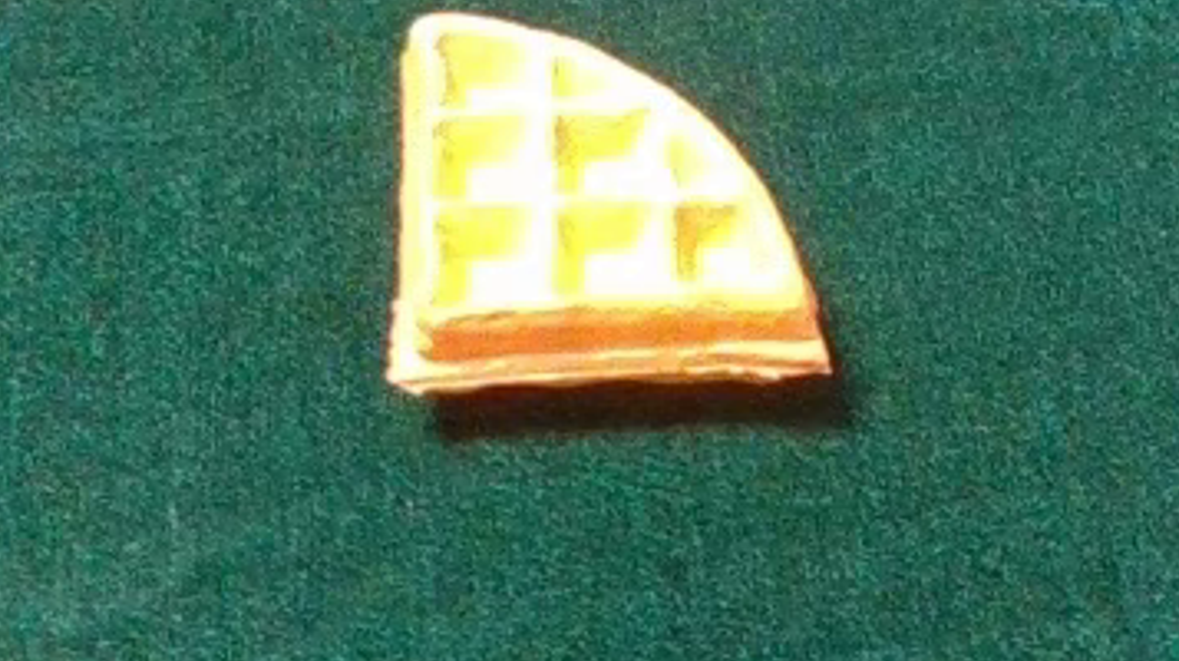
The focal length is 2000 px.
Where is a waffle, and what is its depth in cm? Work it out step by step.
Location: (596, 216)
Endpoints: (397, 206), (774, 206)
Apparent size = 774 - 397 = 377 px
Physical size ~ 7.6 cm
Depth = focal length * physical size / apparent size = 2000 * 7.6 / 377 = 40.3 cm
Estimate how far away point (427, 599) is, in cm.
38.7
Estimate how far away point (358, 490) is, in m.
0.400
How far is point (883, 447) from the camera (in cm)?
40.5
